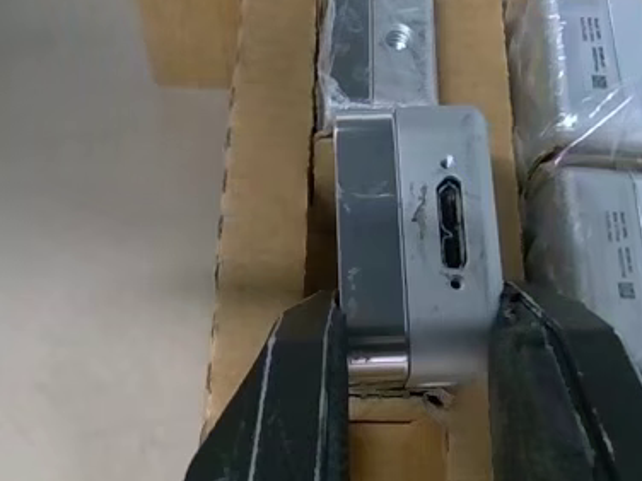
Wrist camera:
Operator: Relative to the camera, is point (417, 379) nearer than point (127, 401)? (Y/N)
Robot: Y.
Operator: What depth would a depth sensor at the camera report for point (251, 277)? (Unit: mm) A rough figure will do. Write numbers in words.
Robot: One hundred twenty-two millimetres.
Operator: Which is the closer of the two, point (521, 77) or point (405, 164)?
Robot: Point (405, 164).
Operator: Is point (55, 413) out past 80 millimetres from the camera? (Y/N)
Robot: Y.
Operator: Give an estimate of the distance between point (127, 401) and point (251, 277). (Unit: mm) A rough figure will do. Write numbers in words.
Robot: Fifty-two millimetres.
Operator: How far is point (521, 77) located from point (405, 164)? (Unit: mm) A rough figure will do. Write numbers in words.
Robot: Fifty-six millimetres.
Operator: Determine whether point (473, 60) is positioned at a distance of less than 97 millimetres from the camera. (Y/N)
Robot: N.
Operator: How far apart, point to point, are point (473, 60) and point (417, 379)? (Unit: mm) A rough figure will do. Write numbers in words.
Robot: Seventy-five millimetres.
